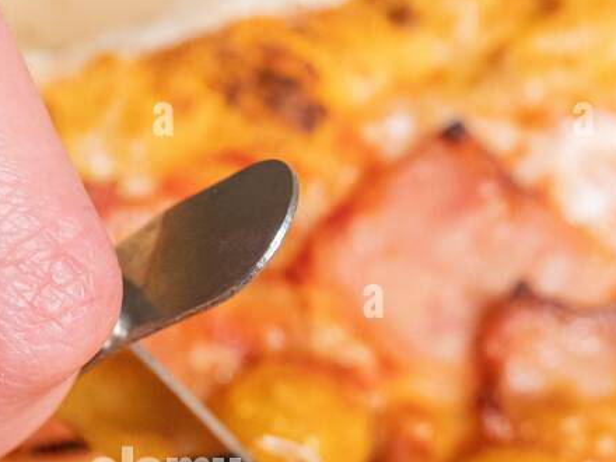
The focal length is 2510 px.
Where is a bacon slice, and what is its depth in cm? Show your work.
Pixel: (454, 248)
Opposite edges: (315, 244), (609, 255)
Apparent span = √((609 - 315)² + (255 - 244)²) = 294 px
Real span ≈ 4.0 cm
Depth = focal length · real span / apparent span = 2510 · 4.0 / 294 = 34.1 cm
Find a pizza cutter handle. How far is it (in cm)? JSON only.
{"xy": [146, 256], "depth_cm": 25.3}
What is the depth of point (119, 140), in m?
0.34
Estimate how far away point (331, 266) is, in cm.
33.9
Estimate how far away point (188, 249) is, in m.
0.25
